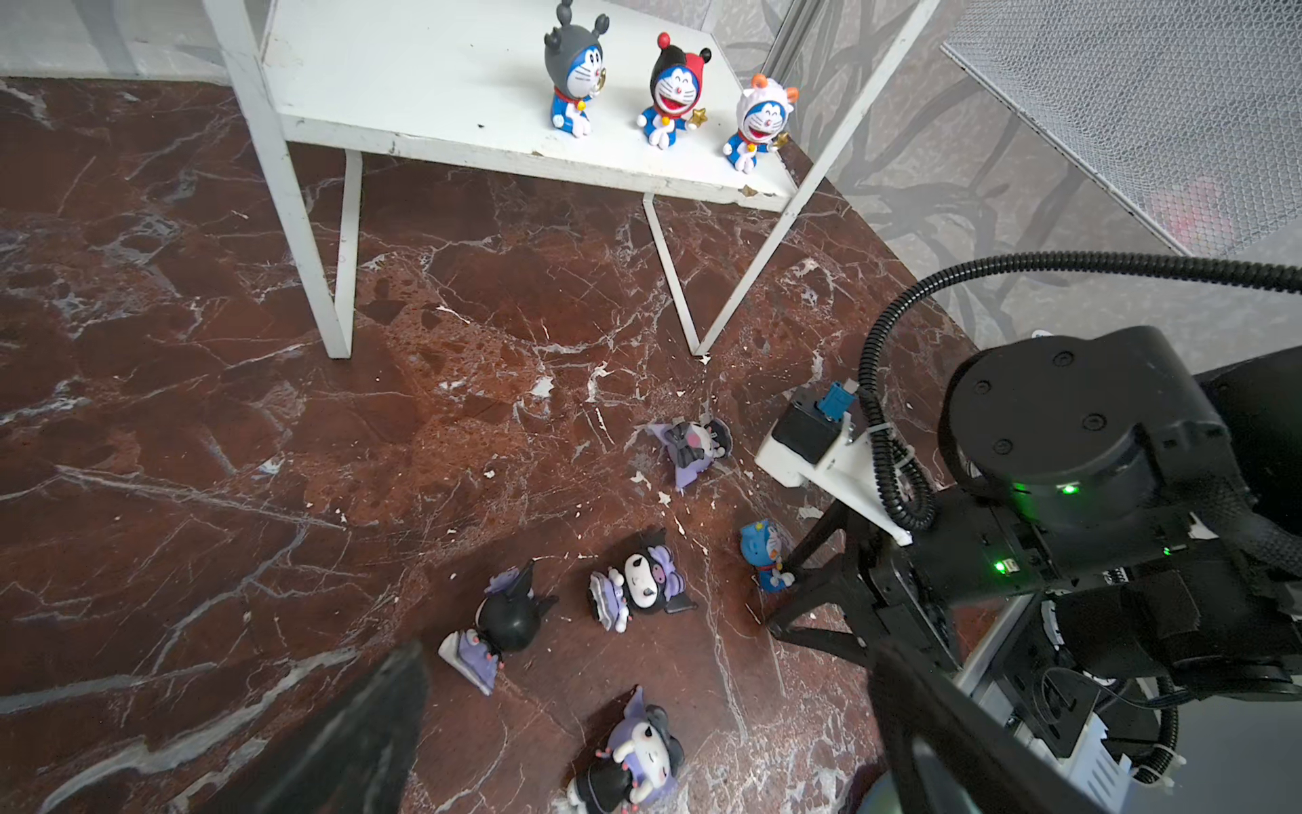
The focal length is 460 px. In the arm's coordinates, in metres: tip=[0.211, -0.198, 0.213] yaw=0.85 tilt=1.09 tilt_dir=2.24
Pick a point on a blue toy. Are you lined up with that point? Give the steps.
Blue toy: at (765, 557)
Where the gripper would land if lowered straight down: (526, 714)
Error right in the picture ≈ 0.161 m
Error up in the picture ≈ 0.092 m
Picture right, in the arm's axes = (cos(yaw), sin(yaw)) = (cos(0.85), sin(0.85)) = (0.660, 0.751)
Picture up, in the arm's axes = (-sin(yaw), cos(yaw)) = (-0.751, 0.660)
Move = error right · picture right + error up · picture up = 0.161 · (0.660, 0.751) + 0.092 · (-0.751, 0.660) = (0.037, 0.182) m
Target = tip + move = (0.211, -0.198) + (0.037, 0.182) = (0.248, -0.016) m
Length of the move = √(0.037² + 0.182²) = 0.186 m
Lined up (within 0.02 m)? 0.186 ≥ 0.02, so no
